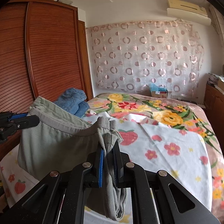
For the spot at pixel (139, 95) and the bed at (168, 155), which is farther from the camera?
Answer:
The spot at pixel (139, 95).
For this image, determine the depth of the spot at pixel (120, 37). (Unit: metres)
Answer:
1.73 m.
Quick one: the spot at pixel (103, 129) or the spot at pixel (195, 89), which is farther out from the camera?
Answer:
The spot at pixel (195, 89).
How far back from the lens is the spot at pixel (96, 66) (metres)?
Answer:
2.20 m.
